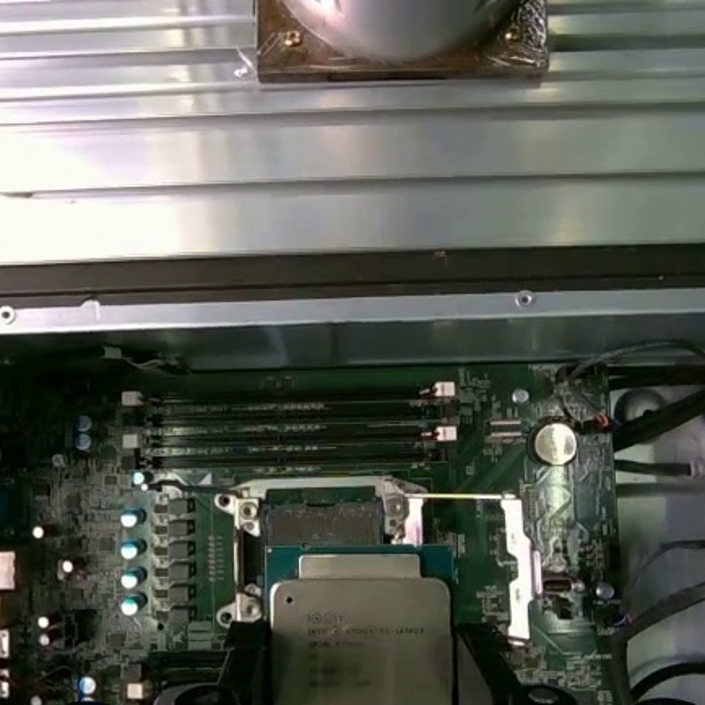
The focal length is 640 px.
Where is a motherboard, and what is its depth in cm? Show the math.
Position in the image: (169, 507)
Opposite edges: (16, 573), (617, 566)
Apparent span = √((617 − 16)² + (573 − 566)²) = 601 px
Physical span ≈ 28.3 cm
Depth = focal length × physical span / apparent span = 640 × 28.3 / 601 = 30.1 cm
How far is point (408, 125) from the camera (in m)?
0.349
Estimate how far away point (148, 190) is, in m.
0.349
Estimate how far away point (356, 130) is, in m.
0.349
